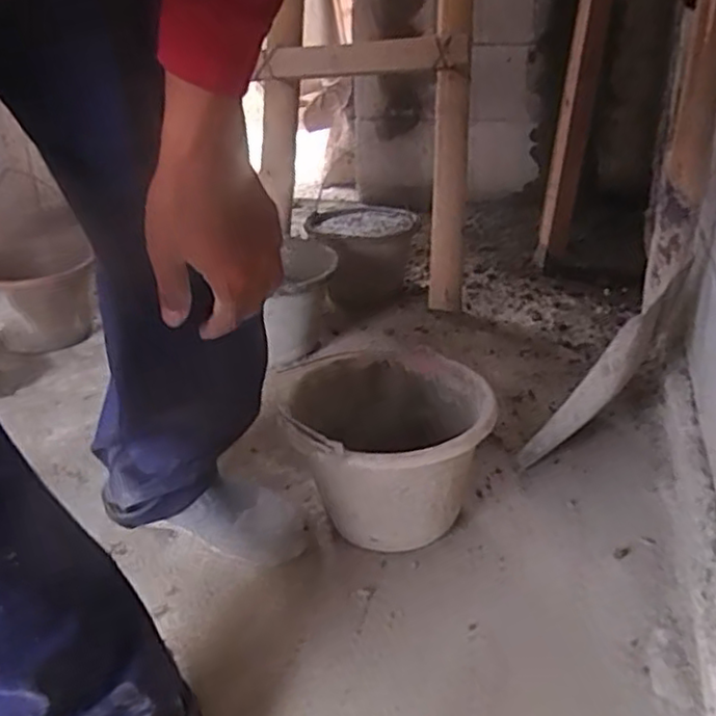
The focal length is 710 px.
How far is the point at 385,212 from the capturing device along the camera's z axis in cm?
148.9

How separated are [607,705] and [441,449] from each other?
0.881ft

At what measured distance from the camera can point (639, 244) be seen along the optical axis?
5.682ft

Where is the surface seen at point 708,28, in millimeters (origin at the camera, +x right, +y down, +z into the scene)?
(341, -321, 677)

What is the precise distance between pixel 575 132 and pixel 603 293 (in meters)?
0.36

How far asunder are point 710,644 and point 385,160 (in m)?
1.77

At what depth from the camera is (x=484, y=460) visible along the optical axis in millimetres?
966

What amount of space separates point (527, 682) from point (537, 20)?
1685 millimetres

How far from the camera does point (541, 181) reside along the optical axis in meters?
1.92

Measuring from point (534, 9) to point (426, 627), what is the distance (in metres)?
1.65

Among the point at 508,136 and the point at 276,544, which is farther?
the point at 508,136

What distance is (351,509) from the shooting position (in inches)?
30.95

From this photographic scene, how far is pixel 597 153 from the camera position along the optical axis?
1916 mm

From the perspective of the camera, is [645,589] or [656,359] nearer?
[645,589]

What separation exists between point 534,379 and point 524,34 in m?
1.15

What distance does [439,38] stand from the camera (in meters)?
1.26

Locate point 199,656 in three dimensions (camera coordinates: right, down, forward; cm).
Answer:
(-15.5, 29.1, 70.1)

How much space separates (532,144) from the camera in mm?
1934

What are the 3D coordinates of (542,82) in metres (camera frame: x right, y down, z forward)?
(0.498, -0.742, 1.879)

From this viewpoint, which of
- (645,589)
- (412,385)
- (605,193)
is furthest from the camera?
(605,193)

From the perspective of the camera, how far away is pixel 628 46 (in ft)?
5.96

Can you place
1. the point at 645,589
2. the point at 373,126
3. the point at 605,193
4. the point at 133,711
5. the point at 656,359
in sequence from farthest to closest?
1. the point at 373,126
2. the point at 605,193
3. the point at 656,359
4. the point at 645,589
5. the point at 133,711

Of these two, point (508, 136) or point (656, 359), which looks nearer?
point (656, 359)
